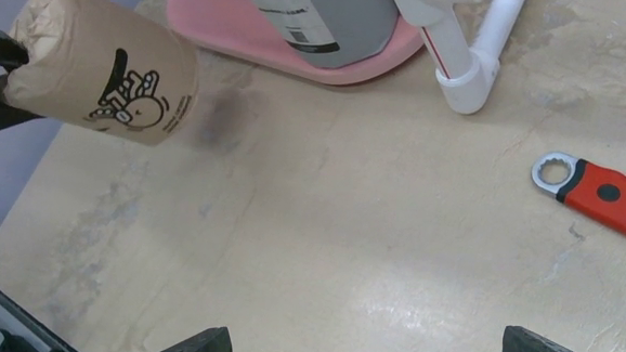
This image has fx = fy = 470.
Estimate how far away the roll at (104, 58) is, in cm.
36.2
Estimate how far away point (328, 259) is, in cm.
39.2
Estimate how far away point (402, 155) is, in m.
0.399
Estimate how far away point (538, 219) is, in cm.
33.3
